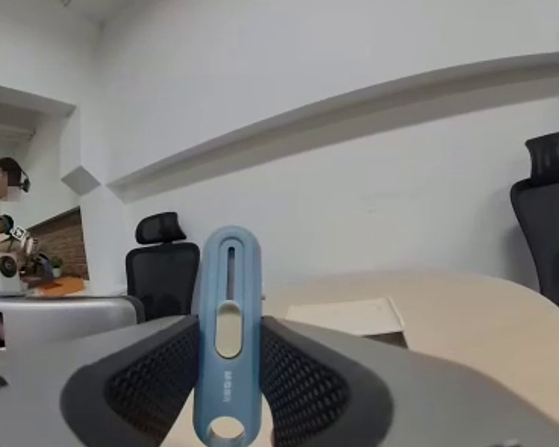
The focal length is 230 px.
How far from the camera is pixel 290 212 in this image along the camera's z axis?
108.1 cm

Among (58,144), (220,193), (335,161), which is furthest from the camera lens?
(58,144)

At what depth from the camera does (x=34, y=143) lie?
6.228 ft

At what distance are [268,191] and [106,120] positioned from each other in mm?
1338

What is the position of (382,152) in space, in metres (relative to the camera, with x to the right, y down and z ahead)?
(0.446, -0.290, 0.931)

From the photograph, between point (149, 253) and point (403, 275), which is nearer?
point (403, 275)

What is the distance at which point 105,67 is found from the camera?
122.1 centimetres

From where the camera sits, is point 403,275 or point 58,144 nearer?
point 403,275

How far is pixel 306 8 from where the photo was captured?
800mm

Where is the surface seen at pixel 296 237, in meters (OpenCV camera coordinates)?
(0.079, 0.064, 1.084)

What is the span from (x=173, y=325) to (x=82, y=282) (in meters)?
1.654

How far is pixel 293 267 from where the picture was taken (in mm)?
1102

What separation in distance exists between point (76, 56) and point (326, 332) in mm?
2258

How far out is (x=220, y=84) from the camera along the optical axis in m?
0.957

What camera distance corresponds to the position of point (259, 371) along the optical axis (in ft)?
0.324

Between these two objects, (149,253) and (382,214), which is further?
(149,253)

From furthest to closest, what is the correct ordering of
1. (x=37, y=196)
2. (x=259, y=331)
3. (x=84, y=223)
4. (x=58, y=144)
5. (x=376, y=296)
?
(x=37, y=196)
(x=58, y=144)
(x=84, y=223)
(x=376, y=296)
(x=259, y=331)

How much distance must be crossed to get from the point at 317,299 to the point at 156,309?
0.861m

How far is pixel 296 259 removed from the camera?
1.094 m

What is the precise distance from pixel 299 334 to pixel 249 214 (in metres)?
1.069

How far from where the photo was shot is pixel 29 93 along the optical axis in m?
0.761

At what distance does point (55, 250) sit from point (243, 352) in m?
3.375

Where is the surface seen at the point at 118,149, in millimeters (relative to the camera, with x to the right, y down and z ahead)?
(-1058, -486, 1215)
